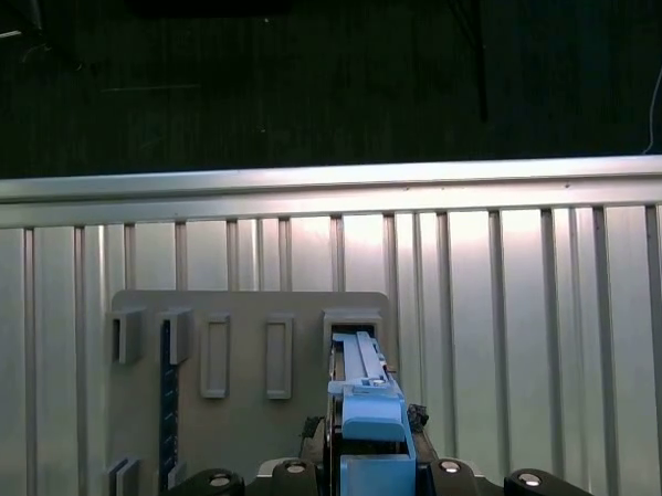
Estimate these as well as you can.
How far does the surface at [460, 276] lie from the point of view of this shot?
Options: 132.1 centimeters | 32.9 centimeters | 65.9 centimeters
32.9 centimeters
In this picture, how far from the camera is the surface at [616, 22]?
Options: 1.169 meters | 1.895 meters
1.169 meters
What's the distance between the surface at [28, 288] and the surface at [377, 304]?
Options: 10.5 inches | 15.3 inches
10.5 inches
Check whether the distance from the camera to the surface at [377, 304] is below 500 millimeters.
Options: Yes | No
Yes
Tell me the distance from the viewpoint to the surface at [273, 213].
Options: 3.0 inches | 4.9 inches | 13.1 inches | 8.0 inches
13.1 inches
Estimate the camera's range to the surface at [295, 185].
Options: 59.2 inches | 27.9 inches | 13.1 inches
13.1 inches
